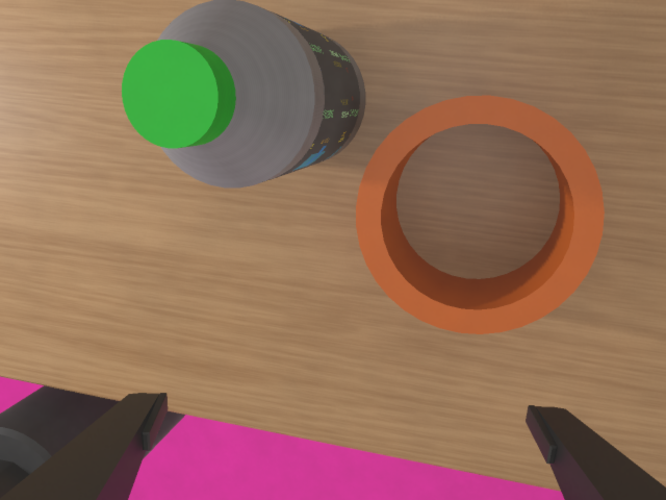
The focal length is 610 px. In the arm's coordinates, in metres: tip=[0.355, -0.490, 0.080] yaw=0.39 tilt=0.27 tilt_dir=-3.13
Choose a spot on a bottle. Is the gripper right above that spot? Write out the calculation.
Bottle: pixel (242, 94)
Going straight down, the gripper lands at: (408, 274)
Gap right in the image ≈ -0.043 m
Gap up in the image ≈ 0.084 m
Image right, in the arm's axes = (cos(yaw), sin(yaw)) = (cos(0.39), sin(0.39)) = (0.925, 0.380)
Image up, in the arm's axes = (-sin(yaw), cos(yaw)) = (-0.380, 0.925)
Move = gap right × image right + gap up × image up = -0.043 × (0.925, 0.380) + 0.084 × (-0.380, 0.925) = (-0.072, 0.061) m
New position = tip + move = (0.355, -0.490) + (-0.072, 0.061) = (0.283, -0.429) m
Distance to move = √((-0.072)² + 0.061²) = 0.094 m
Lined up (within 0.02 m)? 0.094 ≥ 0.02, so no
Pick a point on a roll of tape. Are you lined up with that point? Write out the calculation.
Roll of tape: pixel (497, 293)
Going straight down, the gripper lands at: (408, 274)
Gap right in the image ≈ 0.043 m
Gap up in the image ≈ 0.004 m
Image right, in the arm's axes = (cos(yaw), sin(yaw)) = (cos(0.39), sin(0.39)) = (0.925, 0.380)
Image up, in the arm's axes = (-sin(yaw), cos(yaw)) = (-0.380, 0.925)
Move = gap right × image right + gap up × image up = 0.043 × (0.925, 0.380) + 0.004 × (-0.380, 0.925) = (0.038, 0.020) m
New position = tip + move = (0.355, -0.490) + (0.038, 0.020) = (0.393, -0.470) m
Distance to move = √(0.038² + 0.020²) = 0.043 m
Lined up (within 0.02 m)? 0.043 ≥ 0.02, so no
